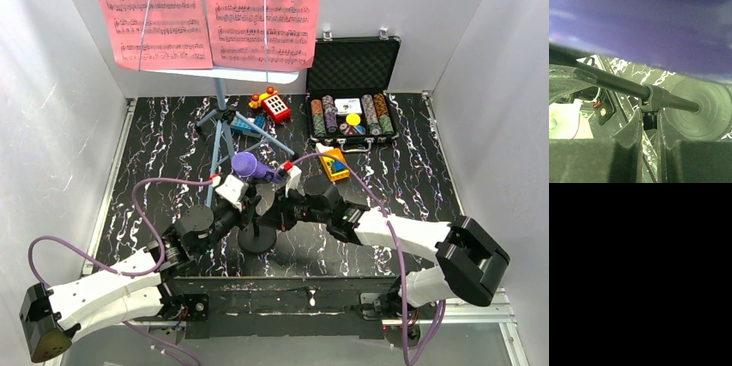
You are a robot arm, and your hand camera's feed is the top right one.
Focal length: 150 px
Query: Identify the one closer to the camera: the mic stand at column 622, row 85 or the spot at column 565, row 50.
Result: The spot at column 565, row 50.
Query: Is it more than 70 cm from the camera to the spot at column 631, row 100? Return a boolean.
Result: False
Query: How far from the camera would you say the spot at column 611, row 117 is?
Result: 39.8 cm.
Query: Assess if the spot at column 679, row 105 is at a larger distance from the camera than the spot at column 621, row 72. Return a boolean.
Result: False
